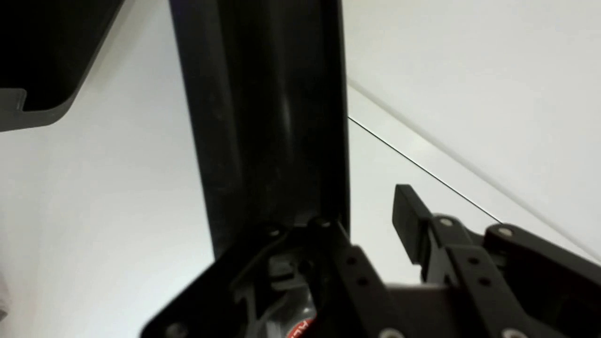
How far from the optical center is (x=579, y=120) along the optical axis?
2.059 ft

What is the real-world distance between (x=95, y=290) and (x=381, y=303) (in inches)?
31.78

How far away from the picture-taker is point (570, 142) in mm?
638

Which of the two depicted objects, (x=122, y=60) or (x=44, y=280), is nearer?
(x=122, y=60)

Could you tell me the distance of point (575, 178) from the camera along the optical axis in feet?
2.140

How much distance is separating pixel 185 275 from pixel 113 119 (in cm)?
33.4

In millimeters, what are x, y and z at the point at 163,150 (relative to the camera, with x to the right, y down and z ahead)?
(-264, -38, 650)

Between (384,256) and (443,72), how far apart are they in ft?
1.218

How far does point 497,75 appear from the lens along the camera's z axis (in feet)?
2.024

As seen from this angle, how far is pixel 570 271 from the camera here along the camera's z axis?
0.100 meters

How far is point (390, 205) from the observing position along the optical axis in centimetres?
67.8

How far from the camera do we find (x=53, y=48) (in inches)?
19.98

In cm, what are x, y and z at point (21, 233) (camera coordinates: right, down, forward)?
(-55.8, 12.5, 68.3)

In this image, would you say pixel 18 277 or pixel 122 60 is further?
pixel 18 277

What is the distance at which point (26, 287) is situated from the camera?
2.349ft

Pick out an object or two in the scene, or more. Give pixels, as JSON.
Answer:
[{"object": "dark lid", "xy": [267, 117]}]

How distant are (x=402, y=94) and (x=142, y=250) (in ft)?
1.935
